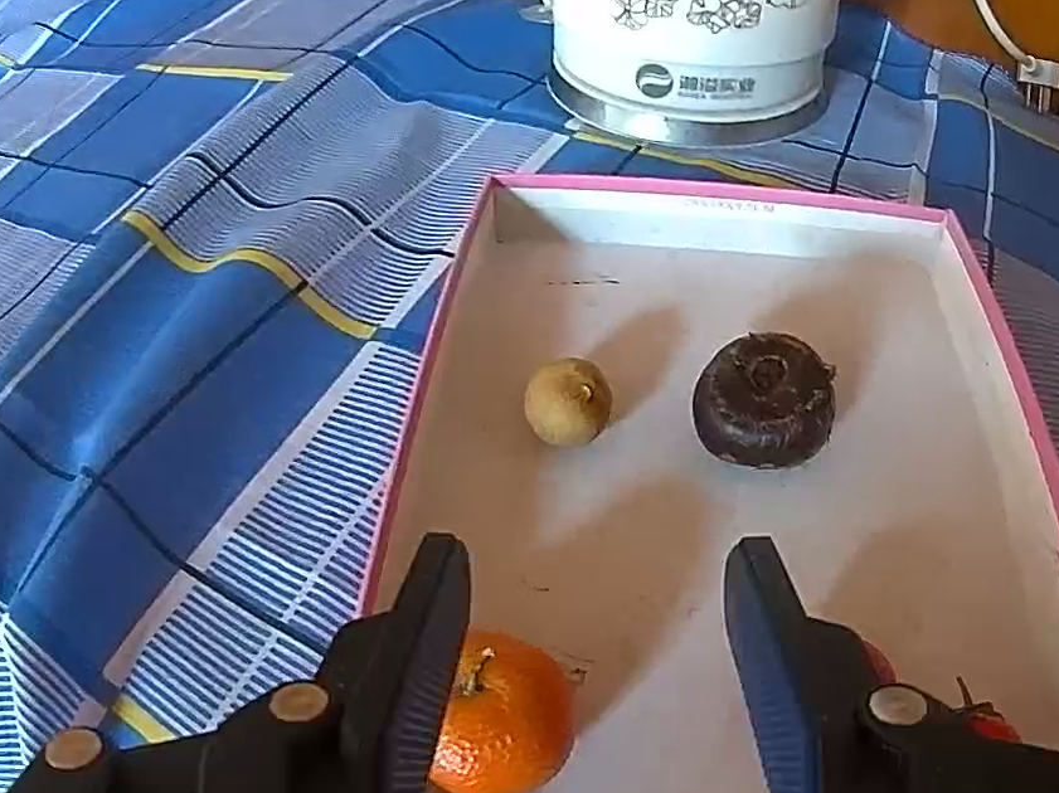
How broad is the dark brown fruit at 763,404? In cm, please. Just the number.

4.2

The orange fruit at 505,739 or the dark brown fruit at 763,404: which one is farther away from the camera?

dark brown fruit

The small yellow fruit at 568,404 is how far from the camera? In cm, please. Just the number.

22.3

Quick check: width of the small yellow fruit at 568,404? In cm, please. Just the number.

2.5

